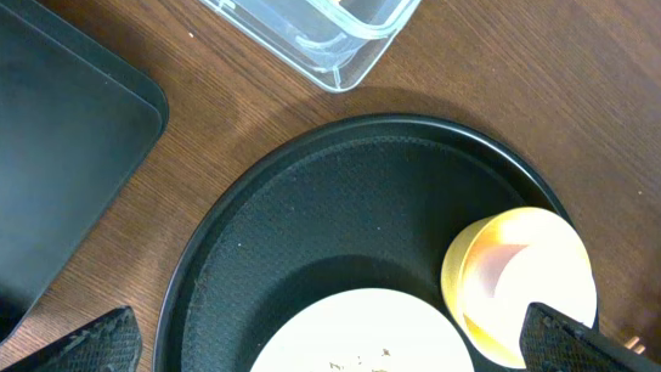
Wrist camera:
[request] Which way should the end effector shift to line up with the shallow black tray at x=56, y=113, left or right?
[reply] Left.
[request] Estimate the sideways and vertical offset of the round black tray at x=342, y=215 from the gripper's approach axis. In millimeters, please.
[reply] Right 7 mm, down 84 mm.
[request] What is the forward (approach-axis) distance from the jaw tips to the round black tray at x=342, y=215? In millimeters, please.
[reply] Approx. 197 mm.
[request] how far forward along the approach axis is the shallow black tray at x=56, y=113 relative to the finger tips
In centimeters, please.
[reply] Approx. 18.4 cm.
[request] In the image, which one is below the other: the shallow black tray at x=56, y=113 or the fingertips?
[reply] The fingertips.
